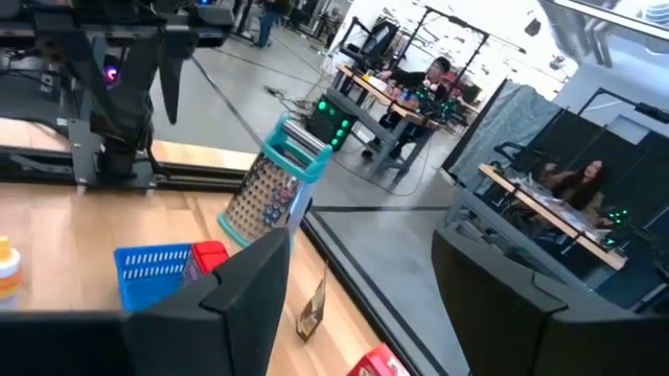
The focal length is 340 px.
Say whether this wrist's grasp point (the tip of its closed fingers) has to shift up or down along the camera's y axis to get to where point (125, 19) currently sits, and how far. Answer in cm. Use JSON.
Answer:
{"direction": "up", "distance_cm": 15.7}

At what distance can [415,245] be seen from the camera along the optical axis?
2.961 metres

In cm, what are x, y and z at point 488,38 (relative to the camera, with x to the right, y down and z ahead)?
(189.1, -180.3, 411.7)

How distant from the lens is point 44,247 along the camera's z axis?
0.459 meters

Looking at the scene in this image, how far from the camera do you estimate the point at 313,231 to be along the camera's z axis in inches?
30.75

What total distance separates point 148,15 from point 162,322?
326 mm

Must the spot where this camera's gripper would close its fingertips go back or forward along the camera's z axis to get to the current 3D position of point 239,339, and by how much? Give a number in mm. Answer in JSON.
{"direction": "back", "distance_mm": 45}

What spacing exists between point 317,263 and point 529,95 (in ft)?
12.997

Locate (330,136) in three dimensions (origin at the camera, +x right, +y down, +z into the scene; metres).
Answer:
(-0.029, -0.556, 3.804)

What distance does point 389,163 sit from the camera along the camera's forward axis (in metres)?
3.872

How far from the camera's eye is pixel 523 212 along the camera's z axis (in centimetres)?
294.3

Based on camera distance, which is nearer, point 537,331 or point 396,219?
point 537,331

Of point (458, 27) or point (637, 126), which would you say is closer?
point (637, 126)

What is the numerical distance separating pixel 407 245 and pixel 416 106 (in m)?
1.522

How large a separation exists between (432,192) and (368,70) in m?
1.724

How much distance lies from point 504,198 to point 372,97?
1.841 m

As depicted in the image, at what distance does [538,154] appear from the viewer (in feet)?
10.992

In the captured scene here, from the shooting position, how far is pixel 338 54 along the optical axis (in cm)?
431.9

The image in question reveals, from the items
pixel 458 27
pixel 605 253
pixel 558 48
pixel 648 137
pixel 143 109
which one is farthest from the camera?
pixel 458 27

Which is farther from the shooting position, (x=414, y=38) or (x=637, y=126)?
(x=414, y=38)

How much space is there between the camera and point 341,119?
3.728 m

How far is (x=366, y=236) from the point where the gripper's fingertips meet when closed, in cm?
262.8

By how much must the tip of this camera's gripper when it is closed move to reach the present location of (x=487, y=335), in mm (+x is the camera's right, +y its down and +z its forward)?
(24, 15, -33)

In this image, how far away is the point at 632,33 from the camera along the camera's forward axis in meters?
3.446

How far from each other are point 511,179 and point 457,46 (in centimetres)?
213.8

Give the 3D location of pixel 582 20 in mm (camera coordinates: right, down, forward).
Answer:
(2716, -1805, 3672)

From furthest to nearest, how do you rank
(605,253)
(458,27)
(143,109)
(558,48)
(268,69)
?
(268,69), (458,27), (558,48), (605,253), (143,109)
